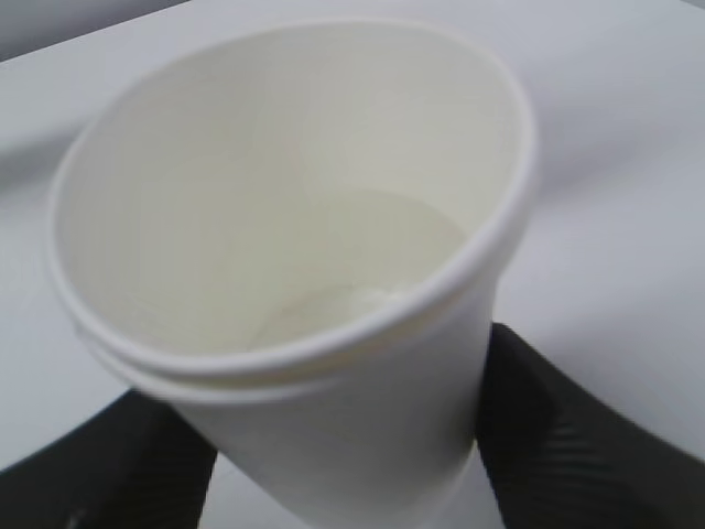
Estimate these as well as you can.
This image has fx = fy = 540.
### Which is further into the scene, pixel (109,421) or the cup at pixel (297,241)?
cup at pixel (297,241)

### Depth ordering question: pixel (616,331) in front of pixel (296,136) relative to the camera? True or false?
false

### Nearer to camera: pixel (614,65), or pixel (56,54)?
pixel (614,65)

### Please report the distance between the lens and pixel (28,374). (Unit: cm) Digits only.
27

